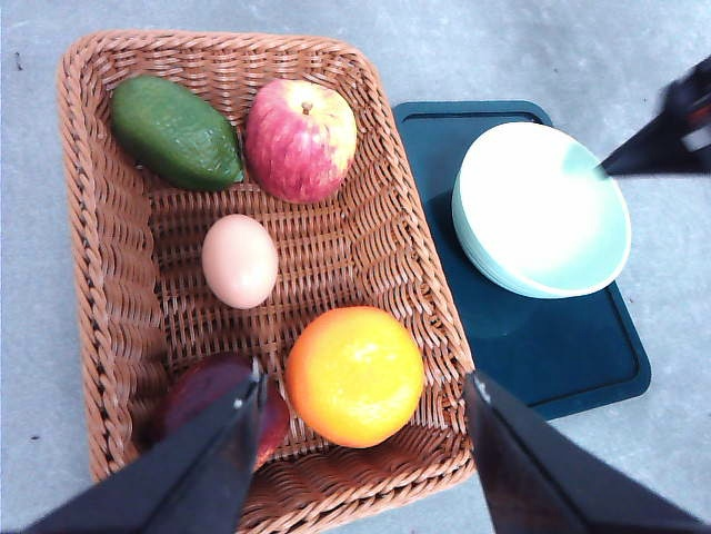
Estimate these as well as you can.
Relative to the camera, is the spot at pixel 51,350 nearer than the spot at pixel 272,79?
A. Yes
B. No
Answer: A
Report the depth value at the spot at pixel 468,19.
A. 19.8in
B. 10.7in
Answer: A
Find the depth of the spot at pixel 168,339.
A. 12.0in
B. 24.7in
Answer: A
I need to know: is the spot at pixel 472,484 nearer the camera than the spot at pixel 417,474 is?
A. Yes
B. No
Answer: B
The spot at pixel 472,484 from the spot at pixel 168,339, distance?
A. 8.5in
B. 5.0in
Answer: A
